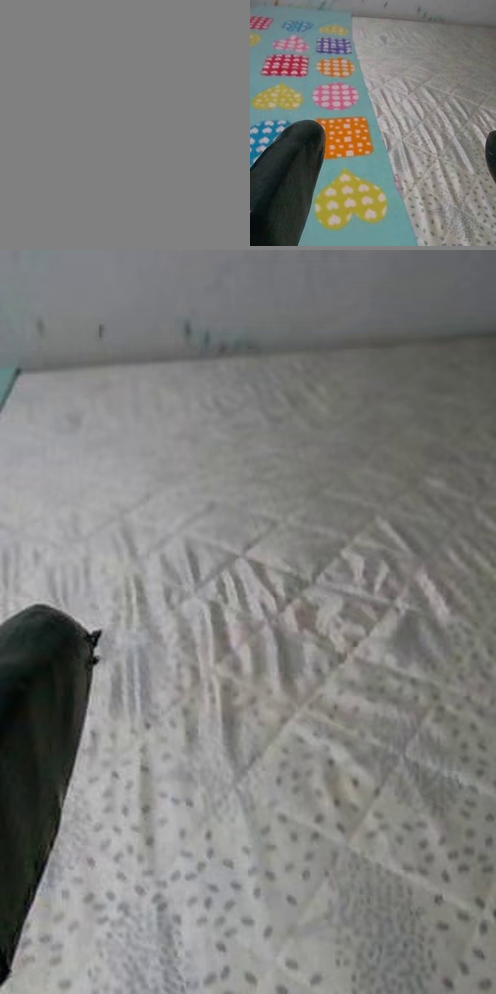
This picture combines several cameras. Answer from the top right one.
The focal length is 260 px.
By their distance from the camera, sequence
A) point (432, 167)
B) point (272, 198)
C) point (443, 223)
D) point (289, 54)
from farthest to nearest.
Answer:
point (289, 54) → point (432, 167) → point (443, 223) → point (272, 198)

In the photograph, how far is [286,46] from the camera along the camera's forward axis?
0.910 m

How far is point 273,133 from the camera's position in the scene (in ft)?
1.924

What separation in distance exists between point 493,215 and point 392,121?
1.034 ft

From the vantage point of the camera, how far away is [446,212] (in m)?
0.460

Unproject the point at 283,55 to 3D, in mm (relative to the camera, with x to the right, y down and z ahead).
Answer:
(-292, -222, 859)

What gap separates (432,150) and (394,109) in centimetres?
17.0

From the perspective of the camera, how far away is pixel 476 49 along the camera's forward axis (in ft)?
3.658

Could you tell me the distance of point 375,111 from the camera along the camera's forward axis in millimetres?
684

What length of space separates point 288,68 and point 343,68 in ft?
0.560

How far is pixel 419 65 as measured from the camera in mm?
924

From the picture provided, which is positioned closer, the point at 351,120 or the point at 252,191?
the point at 252,191

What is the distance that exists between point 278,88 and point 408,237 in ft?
1.723

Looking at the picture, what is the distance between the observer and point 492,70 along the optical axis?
95.6 centimetres

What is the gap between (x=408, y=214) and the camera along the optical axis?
1.458 ft

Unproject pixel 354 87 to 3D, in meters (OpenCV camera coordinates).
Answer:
(-0.053, -0.105, 0.765)

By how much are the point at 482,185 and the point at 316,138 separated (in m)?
0.503

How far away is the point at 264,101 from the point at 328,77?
0.669ft

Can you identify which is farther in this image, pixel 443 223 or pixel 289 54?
pixel 289 54

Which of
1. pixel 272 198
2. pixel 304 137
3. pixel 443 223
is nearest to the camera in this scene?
pixel 272 198

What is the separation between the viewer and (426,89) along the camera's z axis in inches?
31.30

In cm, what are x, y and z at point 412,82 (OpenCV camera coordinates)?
(13.0, -13.3, 81.9)

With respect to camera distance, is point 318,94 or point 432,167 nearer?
point 432,167
